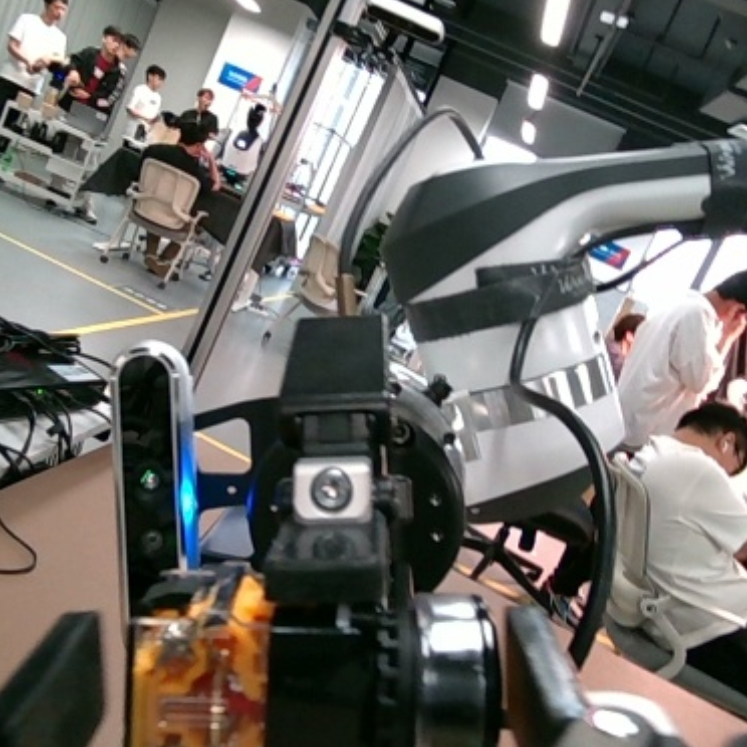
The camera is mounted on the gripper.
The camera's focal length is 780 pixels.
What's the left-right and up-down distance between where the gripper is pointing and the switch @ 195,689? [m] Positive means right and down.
[-0.020, +0.003]

